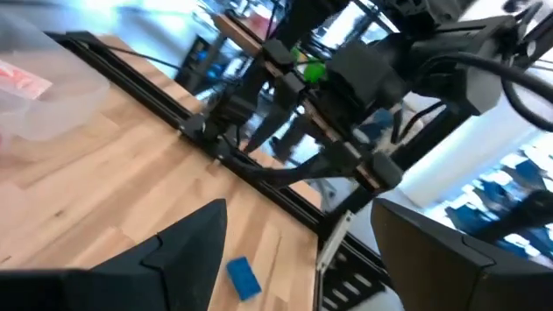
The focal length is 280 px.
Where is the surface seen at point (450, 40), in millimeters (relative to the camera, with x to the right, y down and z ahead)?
(153, -101, 248)

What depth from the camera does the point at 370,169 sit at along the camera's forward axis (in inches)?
10.52

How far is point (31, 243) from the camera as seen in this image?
12.85 inches

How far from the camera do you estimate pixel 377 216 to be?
101 mm

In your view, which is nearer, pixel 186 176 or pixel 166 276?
pixel 166 276

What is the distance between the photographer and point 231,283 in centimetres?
45.6

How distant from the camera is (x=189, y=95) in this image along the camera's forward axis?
2.662ft

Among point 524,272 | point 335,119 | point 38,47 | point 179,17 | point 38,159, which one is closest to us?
point 524,272

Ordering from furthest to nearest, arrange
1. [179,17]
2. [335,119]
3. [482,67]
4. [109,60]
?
[179,17] → [109,60] → [335,119] → [482,67]

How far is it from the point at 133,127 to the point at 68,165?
0.542 ft

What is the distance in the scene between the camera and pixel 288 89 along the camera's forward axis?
0.926 feet

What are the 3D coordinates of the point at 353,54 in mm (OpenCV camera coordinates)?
(62, -82, 229)

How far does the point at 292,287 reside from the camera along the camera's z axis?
0.529 m

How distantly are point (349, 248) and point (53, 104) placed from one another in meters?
0.664

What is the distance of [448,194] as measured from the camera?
4.093m

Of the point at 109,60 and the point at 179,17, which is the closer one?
the point at 109,60

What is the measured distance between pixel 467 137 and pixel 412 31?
4379 millimetres

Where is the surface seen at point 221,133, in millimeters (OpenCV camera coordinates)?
(-127, -50, 653)

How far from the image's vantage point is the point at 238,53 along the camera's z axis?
2.674 metres

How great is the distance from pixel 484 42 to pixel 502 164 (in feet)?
15.374

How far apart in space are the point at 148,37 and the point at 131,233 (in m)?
3.077

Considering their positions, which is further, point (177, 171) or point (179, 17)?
point (179, 17)

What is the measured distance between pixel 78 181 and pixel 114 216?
76 mm
